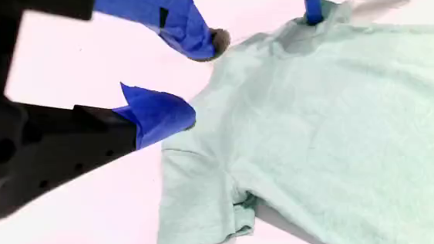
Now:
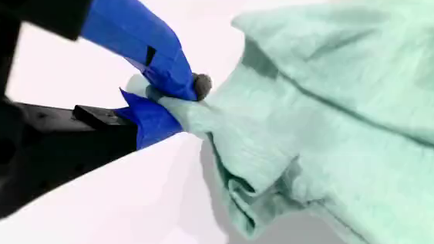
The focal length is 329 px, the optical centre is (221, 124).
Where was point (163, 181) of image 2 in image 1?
[97, 182]
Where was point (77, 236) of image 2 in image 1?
[3, 235]
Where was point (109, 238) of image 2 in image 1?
[38, 231]
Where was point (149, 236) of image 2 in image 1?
[78, 224]
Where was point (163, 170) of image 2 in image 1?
[97, 174]
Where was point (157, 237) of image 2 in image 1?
[86, 224]
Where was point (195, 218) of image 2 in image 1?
[122, 205]
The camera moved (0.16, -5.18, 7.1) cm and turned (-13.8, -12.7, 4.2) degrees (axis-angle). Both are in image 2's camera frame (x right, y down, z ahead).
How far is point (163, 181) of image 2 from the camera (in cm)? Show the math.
Same point in image 1: (97, 182)
Lens distortion: too large to triangulate
Depth by eye ≈ 21.4 cm
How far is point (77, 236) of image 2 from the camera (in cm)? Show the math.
Same point in image 1: (3, 235)
Lens distortion: too large to triangulate
Depth by eye ≈ 23.8 cm
